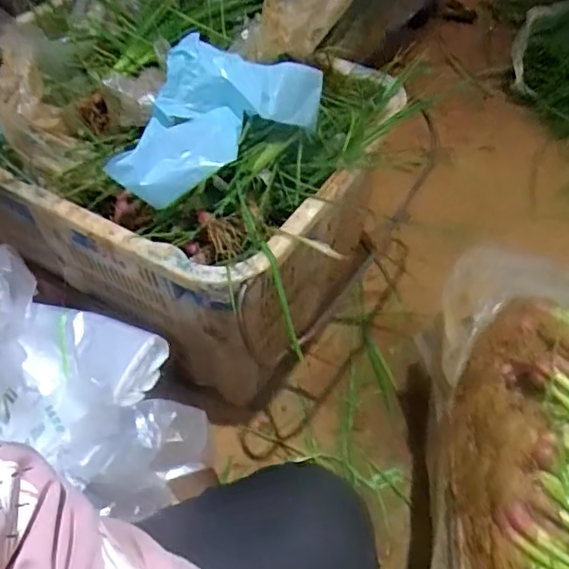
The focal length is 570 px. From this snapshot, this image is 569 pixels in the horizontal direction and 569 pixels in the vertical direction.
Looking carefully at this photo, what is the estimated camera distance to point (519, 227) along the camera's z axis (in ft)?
3.707

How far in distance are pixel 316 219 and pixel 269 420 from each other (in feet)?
1.217

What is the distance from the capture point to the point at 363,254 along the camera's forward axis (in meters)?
1.088

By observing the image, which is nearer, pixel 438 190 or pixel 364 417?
pixel 364 417

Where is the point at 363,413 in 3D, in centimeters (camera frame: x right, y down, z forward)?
(12.3, 20.0, 89.1)

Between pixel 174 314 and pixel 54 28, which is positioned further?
pixel 54 28

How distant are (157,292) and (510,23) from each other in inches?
55.67

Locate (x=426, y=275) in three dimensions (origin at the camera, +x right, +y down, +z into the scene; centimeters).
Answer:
(27.7, -1.8, 112.3)

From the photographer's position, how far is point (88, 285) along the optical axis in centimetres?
85.0

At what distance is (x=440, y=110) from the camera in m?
1.403

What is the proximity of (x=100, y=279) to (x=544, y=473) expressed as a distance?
598mm

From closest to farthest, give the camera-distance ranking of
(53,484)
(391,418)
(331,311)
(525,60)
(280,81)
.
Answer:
1. (53,484)
2. (280,81)
3. (391,418)
4. (331,311)
5. (525,60)

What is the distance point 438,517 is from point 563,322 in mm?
245

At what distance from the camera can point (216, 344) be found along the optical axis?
0.758 metres

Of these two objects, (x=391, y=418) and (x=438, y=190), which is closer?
(x=391, y=418)

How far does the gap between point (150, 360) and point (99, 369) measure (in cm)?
6.4

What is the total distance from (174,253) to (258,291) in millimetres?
109

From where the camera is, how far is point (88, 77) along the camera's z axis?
0.896 metres

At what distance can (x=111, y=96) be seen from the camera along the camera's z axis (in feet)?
2.281

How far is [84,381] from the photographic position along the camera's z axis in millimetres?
735

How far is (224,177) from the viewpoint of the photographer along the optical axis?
0.655m

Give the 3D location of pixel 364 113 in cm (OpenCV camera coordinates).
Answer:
(11.3, -24.0, 80.1)

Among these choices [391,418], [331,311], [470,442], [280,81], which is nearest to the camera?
[470,442]
